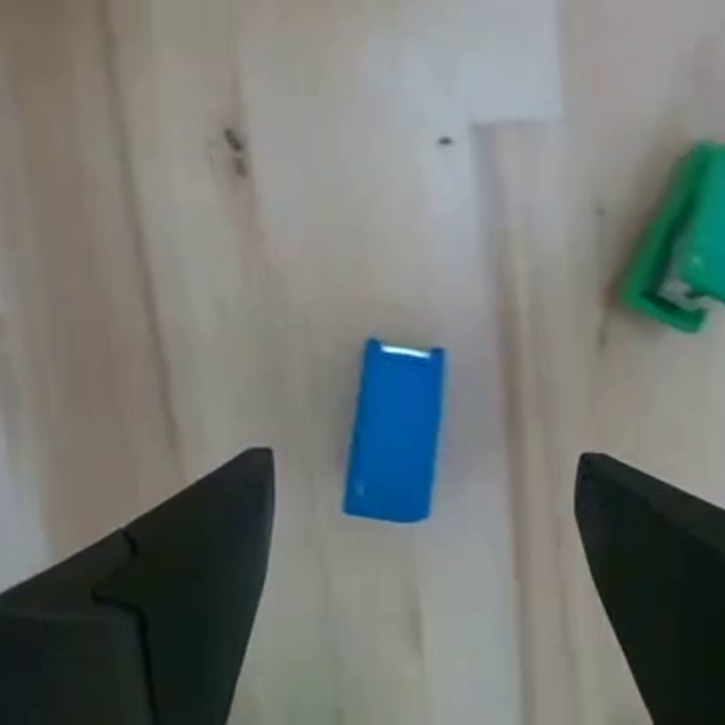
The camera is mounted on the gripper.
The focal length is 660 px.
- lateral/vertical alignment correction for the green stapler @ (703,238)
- 5.4 centimetres to the right and 3.5 centimetres up
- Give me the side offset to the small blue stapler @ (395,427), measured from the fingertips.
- 0.4 centimetres to the left
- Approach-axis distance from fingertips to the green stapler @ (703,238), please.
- 2.9 centimetres
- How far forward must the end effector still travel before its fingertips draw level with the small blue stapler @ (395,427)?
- 2.5 centimetres
